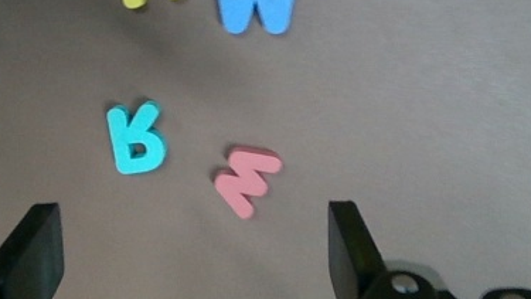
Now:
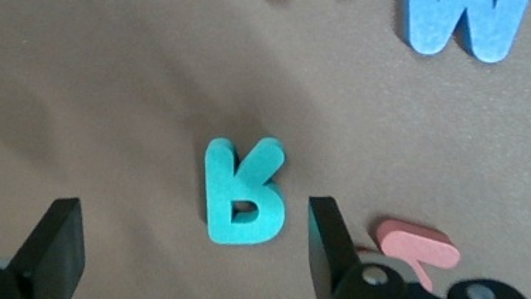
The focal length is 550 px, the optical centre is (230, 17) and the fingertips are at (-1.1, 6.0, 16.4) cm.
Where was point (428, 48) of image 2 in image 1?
[236, 29]
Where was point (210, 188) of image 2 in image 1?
[113, 137]
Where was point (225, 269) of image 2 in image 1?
[130, 193]
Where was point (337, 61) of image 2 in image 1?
[183, 43]
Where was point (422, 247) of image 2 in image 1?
[256, 160]
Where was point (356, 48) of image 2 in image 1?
[193, 34]
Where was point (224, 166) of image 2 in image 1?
[120, 121]
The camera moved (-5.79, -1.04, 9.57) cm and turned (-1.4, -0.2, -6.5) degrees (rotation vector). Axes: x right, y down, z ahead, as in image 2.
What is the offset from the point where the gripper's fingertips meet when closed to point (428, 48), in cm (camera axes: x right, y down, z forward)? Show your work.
In image 1: (236, 29)
Lens distortion: small
With the camera's turn undone = (236, 29) rotated by (1.4, 0.2, 6.5) degrees = (237, 16)
Shift in x = 237 - 428 = -191 px
Pixels from centre = 237 - 230 = 7 px
Depth = (focal length * move right - pixels from centre * move ahead) / shift = (550 * (-5.79) - 7 * 9.57) / (-191) = (-3184.5 - 66.99) / (-191) = -3251.49 / (-191) = 17.0 cm
Right of the camera = (x - centre x) * depth / focal length = (428 - 230) * 17.0 / 550 = 6.1 cm
Down from the camera = (y - centre y) * depth / focal length = (48 - 17) * 17.0 / 550 = 1.0 cm
Offset = (right, down, depth) - fingertips = (6.1, 1.0, 17.0) - (-1.1, 6.0, 16.4) = (7.2, -5.0, 0.6) cm
Between the fingers? no
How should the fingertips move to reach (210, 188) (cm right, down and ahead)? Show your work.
In image 1: (113, 137)
Lens distortion: small
With the camera's turn undone = (113, 137) rotated by (1.4, 0.2, 6.5) degrees = (104, 109)
Shift in x = 104 - 210 = -106 px
Pixels from centre = 104 - 230 = -126 px
Depth = (focal length * move right - pixels from centre * move ahead) / shift = (550 * (-5.79) - (-126) * 9.57) / (-106) = (-3184.5 - (-1205.82)) / (-106) = -1978.68 / (-106) = 18.7 cm
Right of the camera = (x - centre x) * depth / focal length = (210 - 230) * 18.7 / 550 = -0.7 cm
Down from the camera = (y - centre y) * depth / focal length = (188 - 17) * 18.7 / 550 = 5.8 cm
Offset = (right, down, depth) - fingertips = (-0.7, 5.8, 18.7) - (-1.1, 6.0, 16.4) = (0.4, -0.2, 2.3) cm
Between the fingers? no
